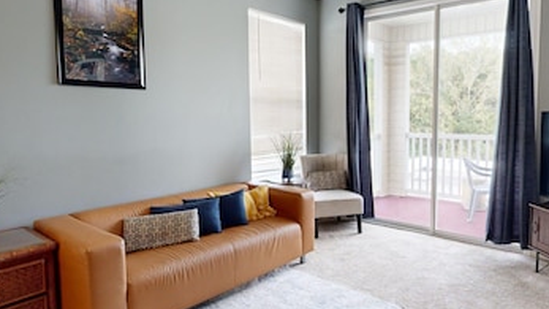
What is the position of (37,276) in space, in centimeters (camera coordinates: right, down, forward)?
(-123, 65, 229)

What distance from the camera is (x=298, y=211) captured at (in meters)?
3.22

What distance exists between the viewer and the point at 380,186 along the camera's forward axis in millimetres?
5252

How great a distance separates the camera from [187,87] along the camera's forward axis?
343 cm

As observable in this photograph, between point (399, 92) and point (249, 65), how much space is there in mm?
2326

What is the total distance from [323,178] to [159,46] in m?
2.11

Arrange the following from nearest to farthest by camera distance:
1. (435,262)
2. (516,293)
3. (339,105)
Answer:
(516,293), (435,262), (339,105)

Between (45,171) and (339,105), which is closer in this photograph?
(45,171)

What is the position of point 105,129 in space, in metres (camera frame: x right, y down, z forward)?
(-1.18, -0.19, 2.99)

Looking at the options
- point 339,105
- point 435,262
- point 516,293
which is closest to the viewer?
point 516,293

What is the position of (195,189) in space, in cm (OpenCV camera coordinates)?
(-66, 30, 356)

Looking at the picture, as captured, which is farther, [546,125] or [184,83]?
[184,83]

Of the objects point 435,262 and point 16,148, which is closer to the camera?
point 16,148

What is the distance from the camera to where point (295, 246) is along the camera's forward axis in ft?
10.3

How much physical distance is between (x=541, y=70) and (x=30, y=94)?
12.4 feet

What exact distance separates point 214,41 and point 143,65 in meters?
0.72

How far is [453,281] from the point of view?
9.09ft

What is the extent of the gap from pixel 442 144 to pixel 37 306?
4.36m

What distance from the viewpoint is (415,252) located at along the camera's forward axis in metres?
3.38

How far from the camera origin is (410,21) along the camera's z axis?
487 centimetres

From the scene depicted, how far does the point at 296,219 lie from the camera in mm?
3225

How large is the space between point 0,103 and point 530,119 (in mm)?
3781

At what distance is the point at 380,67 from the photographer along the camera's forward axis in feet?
16.6
